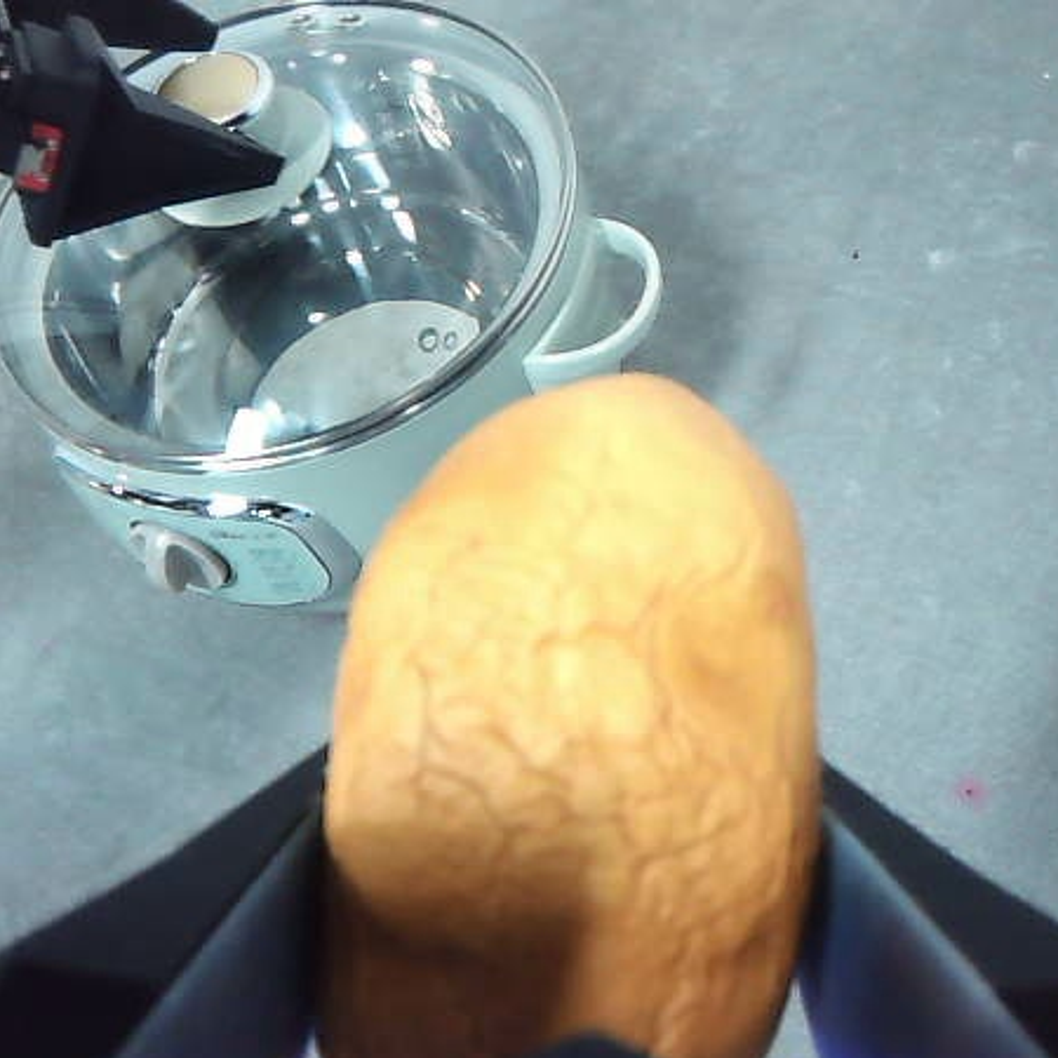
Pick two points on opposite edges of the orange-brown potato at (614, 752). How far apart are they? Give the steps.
Actual size ≈ 4.6 cm
Edge pixels: (332, 752), (814, 752)
Size in the image = 814 − 332 = 482 px
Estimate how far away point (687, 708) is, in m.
0.091
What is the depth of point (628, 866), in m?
0.087
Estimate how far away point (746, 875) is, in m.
0.090
